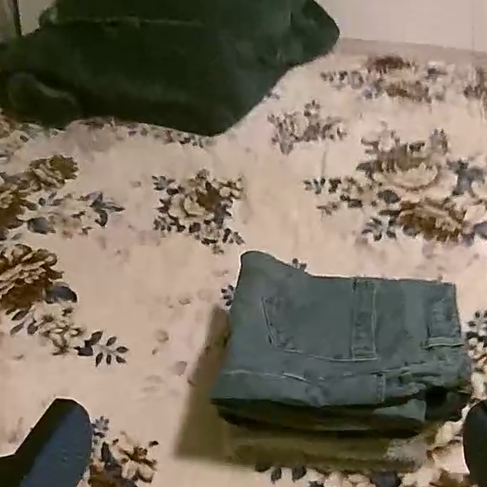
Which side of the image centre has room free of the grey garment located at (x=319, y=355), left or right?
left
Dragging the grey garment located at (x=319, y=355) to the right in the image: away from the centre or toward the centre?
away from the centre
